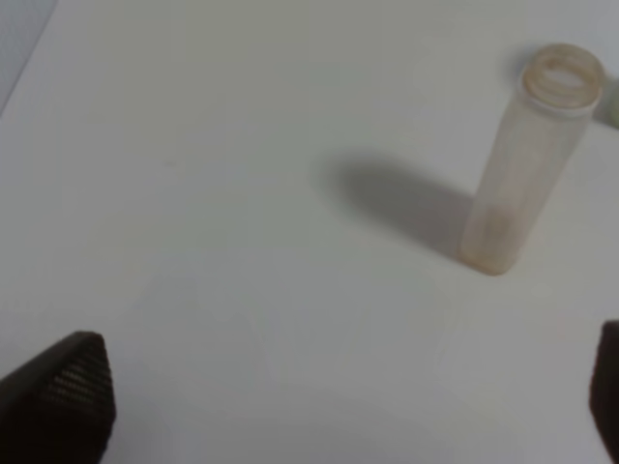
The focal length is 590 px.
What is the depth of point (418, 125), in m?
0.46
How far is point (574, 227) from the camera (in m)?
0.40
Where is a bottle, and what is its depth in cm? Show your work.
Position in the image: (522, 164)
Endpoints: (493, 143), (561, 173)
Span in the image = √((561 - 493)² + (173 - 143)²) = 74 px
Real span ≈ 3.8 cm
Distance = focal length · real span / span in the image = 590 · 3.8 / 74 = 30.3 cm
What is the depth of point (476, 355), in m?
0.34
